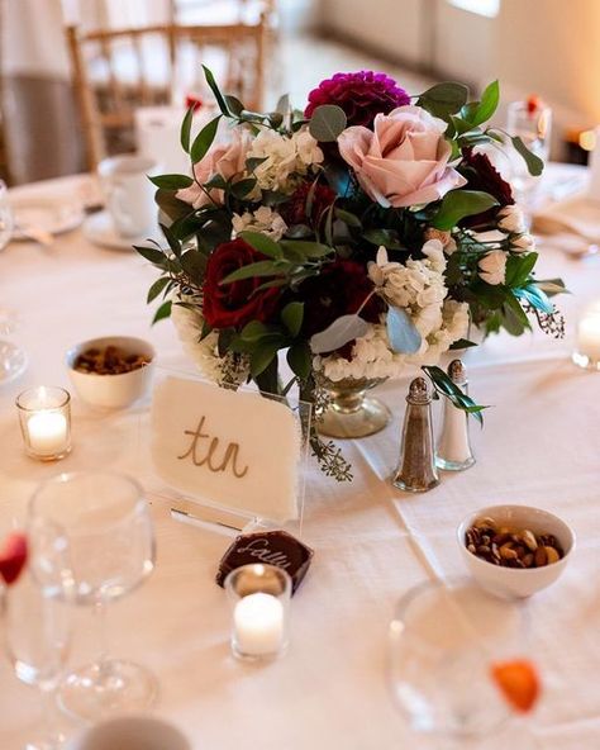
Q1. Does the wine glass at x=98, y=578 measure less than 15 cm from side to side? Write 1 for yes and 0 for no.
A1. 1

Q2. With the gripper opened to 13 cm, will the acrylic card stand at x=225, y=454 fit between the fingers? Write 1 for yes and 0 for no.
A2. 0

Q3. Could you estimate how far the bowl of nuts at x=515, y=549 is from the camera?
A3. That's 141 cm.

Q4. What's the camera depth reading for the acrylic card stand at x=225, y=454?
A4. Maybe 150 cm.

Q5. Quick check: width of the white ceramic bowl at x=515, y=574?
A5. About 10 cm, judging by the image.

Q6. Width across the glass votive holder at x=258, y=611, please.
A6. The glass votive holder at x=258, y=611: about 5 cm.

